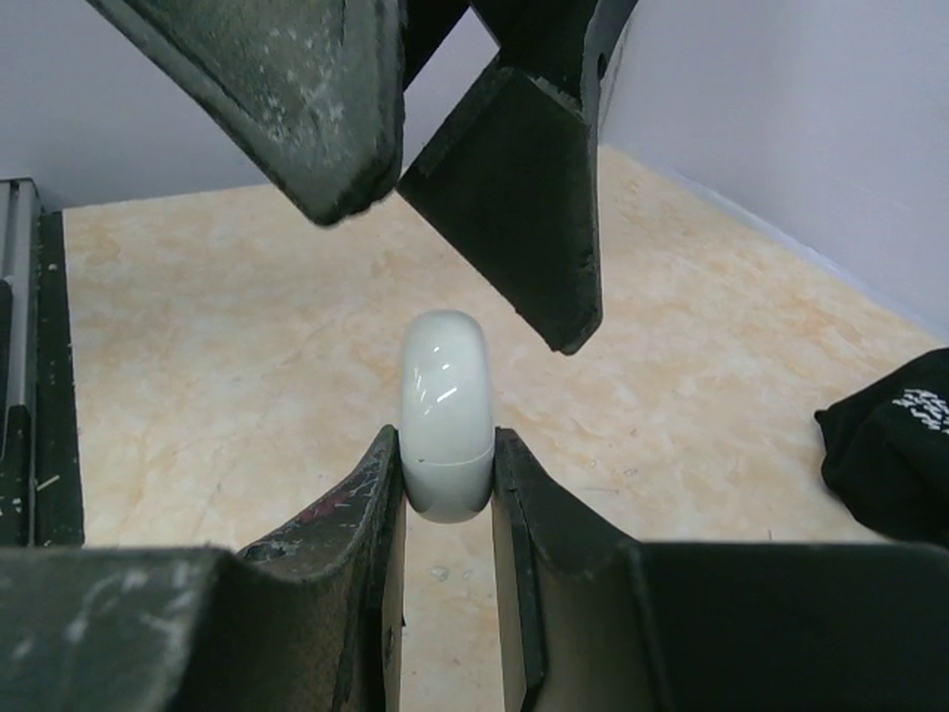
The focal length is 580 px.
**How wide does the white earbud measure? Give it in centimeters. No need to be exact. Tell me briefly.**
Best guess: 2 cm.

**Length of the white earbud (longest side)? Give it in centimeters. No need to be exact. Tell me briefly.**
5 cm, roughly.

